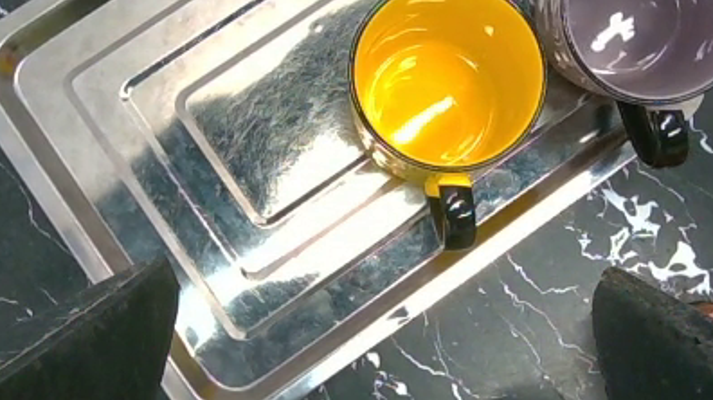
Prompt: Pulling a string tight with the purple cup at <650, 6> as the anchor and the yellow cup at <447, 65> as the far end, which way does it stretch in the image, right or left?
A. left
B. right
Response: A

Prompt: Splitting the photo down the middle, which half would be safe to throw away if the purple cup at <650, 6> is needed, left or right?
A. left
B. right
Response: A

